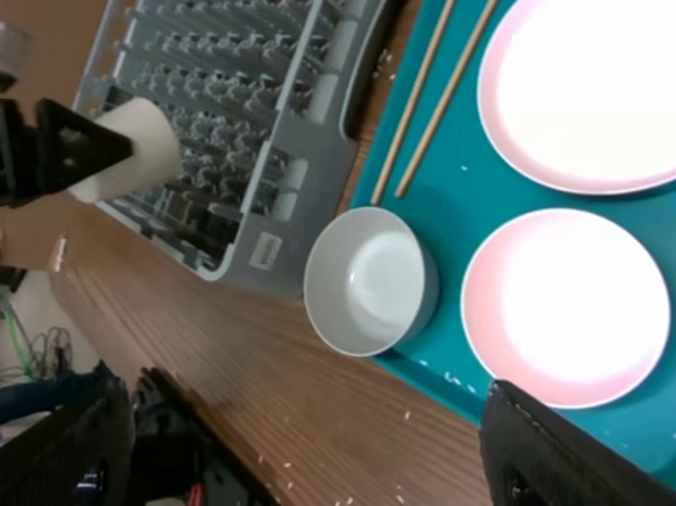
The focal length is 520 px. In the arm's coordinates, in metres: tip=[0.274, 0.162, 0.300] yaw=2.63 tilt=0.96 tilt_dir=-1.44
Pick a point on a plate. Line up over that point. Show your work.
Plate: at (565, 296)
Where the gripper would land: (614, 384)
Offset right in the image ≈ -0.026 m
Offset up in the image ≈ 0.054 m
Image right, in the arm's axes = (cos(yaw), sin(yaw)) = (cos(2.63), sin(2.63)) = (-0.872, 0.490)
Image up, in the arm's axes = (-sin(yaw), cos(yaw)) = (-0.490, -0.872)
Move = offset right * image right + offset up * image up = -0.026 * (-0.872, 0.490) + 0.054 * (-0.490, -0.872) = (-0.004, -0.060) m
New position = tip + move = (0.274, 0.162) + (-0.004, -0.060) = (0.270, 0.102) m
Length of the move = sqrt((-0.004)^2 + (-0.060)^2) = 0.060 m
Lined up before moving (within 0.02 m)? 0.060 >= 0.02, so no
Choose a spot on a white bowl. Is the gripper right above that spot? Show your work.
White bowl: at (369, 272)
Where the gripper would land: (614, 384)
Offset right in the image ≈ -0.189 m
Offset up in the image ≈ 0.091 m
Image right, in the arm's axes = (cos(yaw), sin(yaw)) = (cos(2.63), sin(2.63)) = (-0.872, 0.490)
Image up, in the arm's axes = (-sin(yaw), cos(yaw)) = (-0.490, -0.872)
Move = offset right * image right + offset up * image up = -0.189 * (-0.872, 0.490) + 0.091 * (-0.490, -0.872) = (0.120, -0.172) m
New position = tip + move = (0.274, 0.162) + (0.120, -0.172) = (0.394, -0.010) m
Length of the move = sqrt(0.120^2 + (-0.172)^2) = 0.210 m
Lined up (within 0.02 m)? 0.210 >= 0.02, so no
